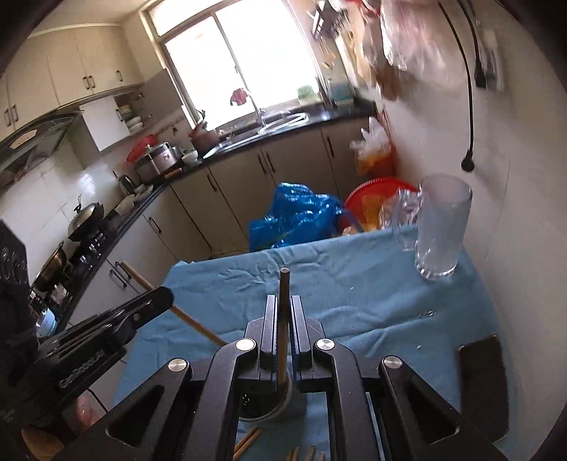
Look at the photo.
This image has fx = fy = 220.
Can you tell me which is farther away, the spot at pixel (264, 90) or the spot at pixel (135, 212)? the spot at pixel (264, 90)
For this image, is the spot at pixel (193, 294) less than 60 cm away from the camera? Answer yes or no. yes
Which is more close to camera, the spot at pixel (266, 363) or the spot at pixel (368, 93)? the spot at pixel (266, 363)
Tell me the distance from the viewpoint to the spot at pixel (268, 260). 46.4 cm
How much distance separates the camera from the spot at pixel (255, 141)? 117.3 cm
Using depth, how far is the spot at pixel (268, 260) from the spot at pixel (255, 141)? 96.4 cm
